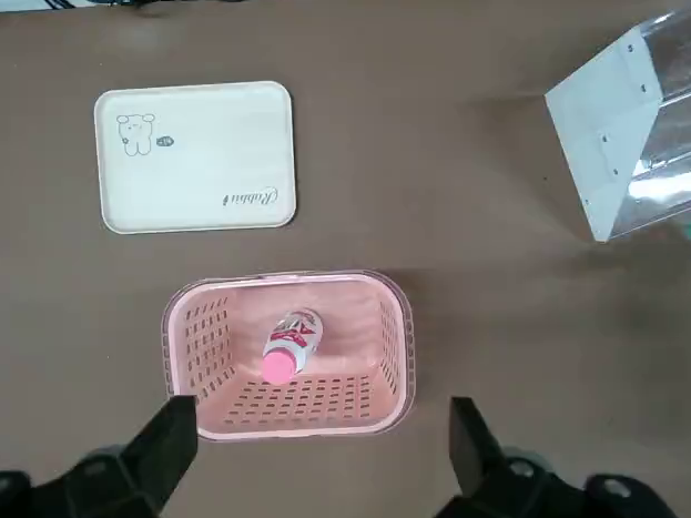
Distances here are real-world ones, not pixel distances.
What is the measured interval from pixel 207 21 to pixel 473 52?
0.409 metres

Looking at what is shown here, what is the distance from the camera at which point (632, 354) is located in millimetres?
662

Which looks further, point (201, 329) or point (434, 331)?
point (434, 331)

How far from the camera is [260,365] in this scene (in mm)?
681

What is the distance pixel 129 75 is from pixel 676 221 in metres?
0.874

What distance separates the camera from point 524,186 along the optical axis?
0.657m

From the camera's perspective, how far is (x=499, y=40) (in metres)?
0.648

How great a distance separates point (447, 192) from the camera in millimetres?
662

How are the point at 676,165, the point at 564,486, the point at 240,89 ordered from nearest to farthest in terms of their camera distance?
the point at 564,486 < the point at 676,165 < the point at 240,89

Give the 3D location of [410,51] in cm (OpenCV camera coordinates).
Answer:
(10.0, -31.6, 65.4)

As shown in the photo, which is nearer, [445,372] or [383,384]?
[383,384]

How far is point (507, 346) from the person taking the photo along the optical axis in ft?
2.196

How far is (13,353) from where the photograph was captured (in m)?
0.700

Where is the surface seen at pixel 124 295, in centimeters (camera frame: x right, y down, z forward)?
(-35.4, 5.9, 68.8)

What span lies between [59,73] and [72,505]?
78.7 cm

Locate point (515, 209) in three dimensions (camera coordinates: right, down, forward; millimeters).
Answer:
(261, -77, 659)

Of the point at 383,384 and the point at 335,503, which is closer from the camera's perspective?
the point at 383,384

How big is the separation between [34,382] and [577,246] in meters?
0.895

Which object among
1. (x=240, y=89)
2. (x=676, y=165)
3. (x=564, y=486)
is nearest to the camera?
(x=564, y=486)

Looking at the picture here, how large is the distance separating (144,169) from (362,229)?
0.353m

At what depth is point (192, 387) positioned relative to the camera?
54.7 cm

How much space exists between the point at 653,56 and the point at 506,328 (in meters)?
0.398

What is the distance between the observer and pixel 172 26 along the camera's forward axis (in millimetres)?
666
